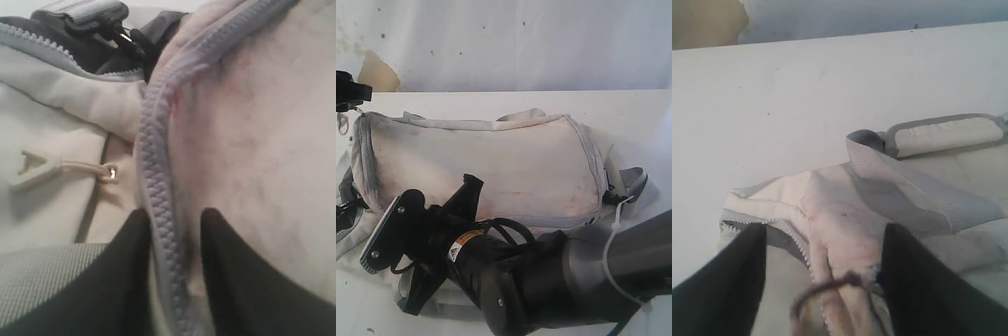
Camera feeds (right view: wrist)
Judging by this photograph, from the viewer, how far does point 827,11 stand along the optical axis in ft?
1.474

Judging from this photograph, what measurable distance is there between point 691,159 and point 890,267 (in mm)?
291

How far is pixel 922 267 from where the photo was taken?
0.090 meters

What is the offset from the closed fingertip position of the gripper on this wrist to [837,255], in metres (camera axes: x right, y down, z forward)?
(0.003, 0.019, 0.061)

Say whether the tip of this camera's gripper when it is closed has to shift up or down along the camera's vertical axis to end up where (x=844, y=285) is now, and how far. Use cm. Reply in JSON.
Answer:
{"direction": "down", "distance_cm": 3.1}

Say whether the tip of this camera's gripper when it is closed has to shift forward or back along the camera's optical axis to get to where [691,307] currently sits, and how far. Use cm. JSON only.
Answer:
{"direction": "back", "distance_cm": 5.3}

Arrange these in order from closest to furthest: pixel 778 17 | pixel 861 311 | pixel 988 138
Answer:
pixel 861 311
pixel 988 138
pixel 778 17

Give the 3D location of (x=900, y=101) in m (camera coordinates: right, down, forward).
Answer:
(0.072, -0.079, 0.410)

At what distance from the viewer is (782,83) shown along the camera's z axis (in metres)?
0.409

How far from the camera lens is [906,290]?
0.318 ft

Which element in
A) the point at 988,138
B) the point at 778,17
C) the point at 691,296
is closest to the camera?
the point at 691,296

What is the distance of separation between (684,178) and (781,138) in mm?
105

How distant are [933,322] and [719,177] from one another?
29.8cm

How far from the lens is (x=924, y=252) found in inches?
3.87

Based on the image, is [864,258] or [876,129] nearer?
[864,258]

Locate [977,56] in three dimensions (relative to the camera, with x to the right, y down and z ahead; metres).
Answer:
(0.179, -0.147, 0.459)

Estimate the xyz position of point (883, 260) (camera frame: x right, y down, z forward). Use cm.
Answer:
(1.5, 3.2, 12.2)

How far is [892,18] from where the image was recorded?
1.598 ft

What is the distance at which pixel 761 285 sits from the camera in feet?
0.367

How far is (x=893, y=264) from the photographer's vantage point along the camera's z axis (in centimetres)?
10.8

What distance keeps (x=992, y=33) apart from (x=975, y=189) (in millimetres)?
283

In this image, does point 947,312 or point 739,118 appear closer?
point 947,312

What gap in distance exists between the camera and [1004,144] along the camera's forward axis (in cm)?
32.9

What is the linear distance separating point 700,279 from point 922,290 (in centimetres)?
5.2

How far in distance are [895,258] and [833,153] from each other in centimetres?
26.4

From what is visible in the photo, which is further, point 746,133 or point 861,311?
point 746,133

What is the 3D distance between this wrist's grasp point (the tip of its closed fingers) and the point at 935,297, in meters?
0.050
